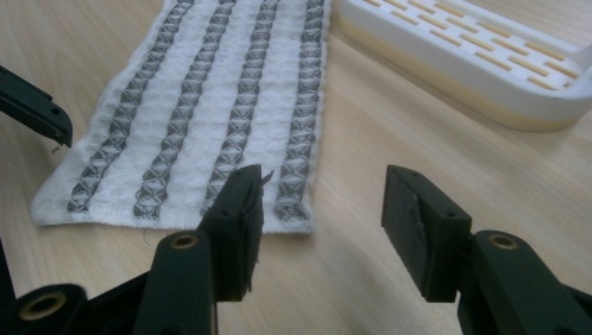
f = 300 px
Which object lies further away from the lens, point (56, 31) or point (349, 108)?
point (56, 31)
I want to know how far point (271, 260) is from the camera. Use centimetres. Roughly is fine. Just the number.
13
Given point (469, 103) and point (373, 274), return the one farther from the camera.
point (469, 103)
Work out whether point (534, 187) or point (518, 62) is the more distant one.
point (518, 62)
